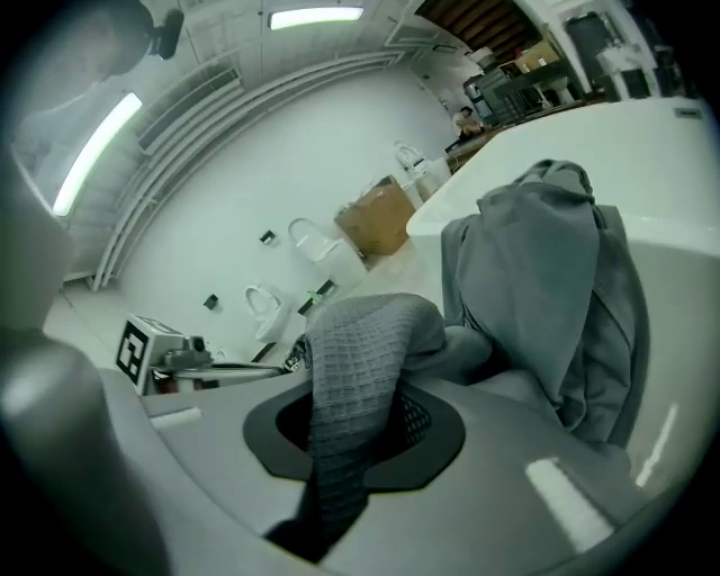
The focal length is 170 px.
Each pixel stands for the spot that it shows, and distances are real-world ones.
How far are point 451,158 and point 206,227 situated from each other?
3.812 m

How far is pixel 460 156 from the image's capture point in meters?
2.156

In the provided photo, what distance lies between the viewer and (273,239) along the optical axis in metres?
1.925

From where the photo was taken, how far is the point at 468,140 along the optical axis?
2192mm

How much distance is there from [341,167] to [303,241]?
1148mm

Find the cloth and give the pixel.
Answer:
[551,271]

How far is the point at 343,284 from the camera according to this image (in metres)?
1.827

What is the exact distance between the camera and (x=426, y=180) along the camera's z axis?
1.888 metres

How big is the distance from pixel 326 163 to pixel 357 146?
53.2 centimetres

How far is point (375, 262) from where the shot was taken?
6.036ft

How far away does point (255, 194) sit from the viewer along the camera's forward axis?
1740 mm

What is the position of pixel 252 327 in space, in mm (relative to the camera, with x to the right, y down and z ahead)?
(-1455, 624, 2002)

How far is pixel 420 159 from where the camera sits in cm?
218.7

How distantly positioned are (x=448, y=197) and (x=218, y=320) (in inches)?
104.02

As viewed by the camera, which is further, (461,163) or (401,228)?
(461,163)

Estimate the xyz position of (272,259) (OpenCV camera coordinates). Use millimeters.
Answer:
(-1104, -274, 1965)

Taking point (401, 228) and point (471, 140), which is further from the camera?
point (471, 140)
